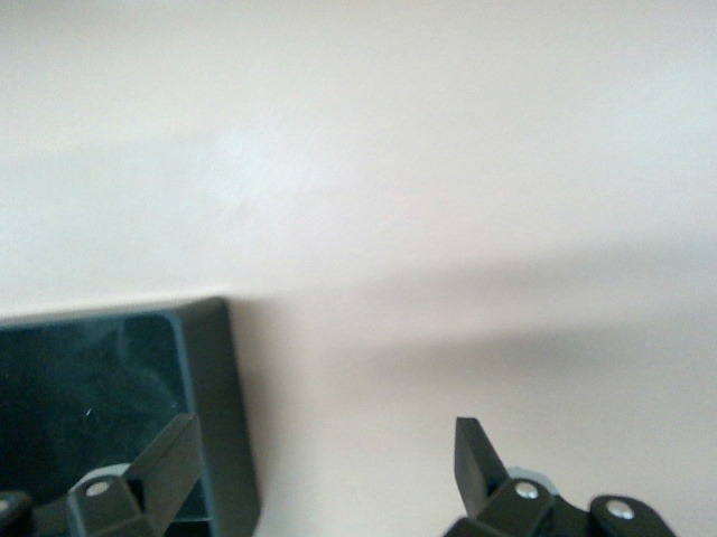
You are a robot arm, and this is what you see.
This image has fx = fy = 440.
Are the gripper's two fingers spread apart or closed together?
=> Spread apart
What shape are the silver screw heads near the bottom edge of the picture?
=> Round
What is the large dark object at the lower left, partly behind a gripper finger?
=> It is a black, box-like object with straight sides.
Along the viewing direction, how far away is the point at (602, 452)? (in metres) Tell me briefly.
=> It's 0.37m away.
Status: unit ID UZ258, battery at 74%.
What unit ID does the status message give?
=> UZ258
